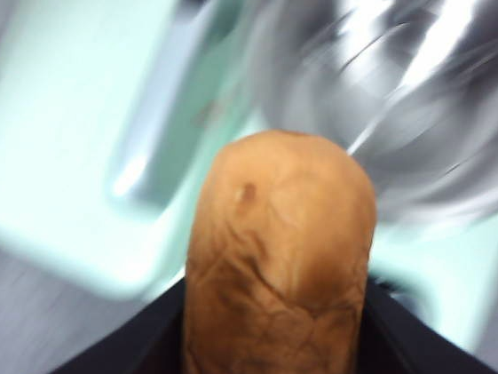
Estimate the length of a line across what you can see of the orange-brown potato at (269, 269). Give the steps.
Real span ≈ 4.2 cm
Opposite edges: (188, 257), (365, 284)
Span in pixels = √((365 − 188)² + (284 − 257)²) = 179 px
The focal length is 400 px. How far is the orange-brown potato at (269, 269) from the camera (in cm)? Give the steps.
Depth = focal length × real span ÷ span in pixels = 400 × 4.2 ÷ 179 = 9.4 cm
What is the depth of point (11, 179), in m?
0.262
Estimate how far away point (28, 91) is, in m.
0.264
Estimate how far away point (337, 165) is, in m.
0.094
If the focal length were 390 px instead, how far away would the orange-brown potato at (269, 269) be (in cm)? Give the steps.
Depth = focal length × real span ÷ span in pixels = 390 × 4.2 ÷ 179 = 9.2 cm
